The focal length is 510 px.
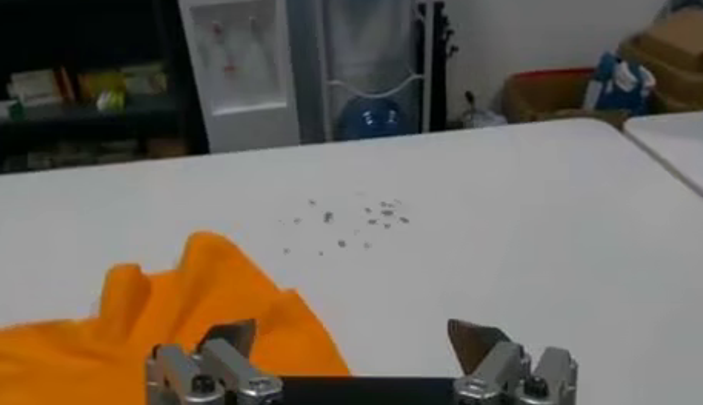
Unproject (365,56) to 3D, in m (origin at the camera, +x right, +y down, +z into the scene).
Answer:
(0.049, -0.553, 1.922)

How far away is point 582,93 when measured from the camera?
200.3 centimetres

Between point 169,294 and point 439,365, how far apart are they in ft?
0.69

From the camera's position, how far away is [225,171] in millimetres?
552

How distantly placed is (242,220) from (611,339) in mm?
313

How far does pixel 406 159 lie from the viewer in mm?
555

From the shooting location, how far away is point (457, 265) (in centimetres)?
40.3

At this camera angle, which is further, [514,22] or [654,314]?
[514,22]

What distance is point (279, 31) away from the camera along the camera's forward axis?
4.864ft

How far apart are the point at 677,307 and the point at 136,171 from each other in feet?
1.73

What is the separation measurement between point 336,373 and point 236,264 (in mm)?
139

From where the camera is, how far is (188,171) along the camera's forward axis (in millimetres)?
557

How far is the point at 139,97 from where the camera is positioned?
5.587 ft

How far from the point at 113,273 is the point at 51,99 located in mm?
1662

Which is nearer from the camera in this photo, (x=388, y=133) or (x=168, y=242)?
(x=168, y=242)

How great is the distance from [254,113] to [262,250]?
4.012 ft

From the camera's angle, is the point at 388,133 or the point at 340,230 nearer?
the point at 340,230

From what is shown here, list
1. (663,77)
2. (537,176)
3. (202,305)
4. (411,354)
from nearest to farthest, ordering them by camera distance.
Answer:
(411,354)
(202,305)
(537,176)
(663,77)

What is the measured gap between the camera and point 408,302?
372 millimetres

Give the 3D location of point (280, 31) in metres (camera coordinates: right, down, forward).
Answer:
(-0.211, -0.503, 1.484)

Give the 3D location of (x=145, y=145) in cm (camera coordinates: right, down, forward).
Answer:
(-77.6, -21.3, 185.6)

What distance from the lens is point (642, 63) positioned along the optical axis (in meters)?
1.83

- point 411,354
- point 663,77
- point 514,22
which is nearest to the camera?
point 411,354
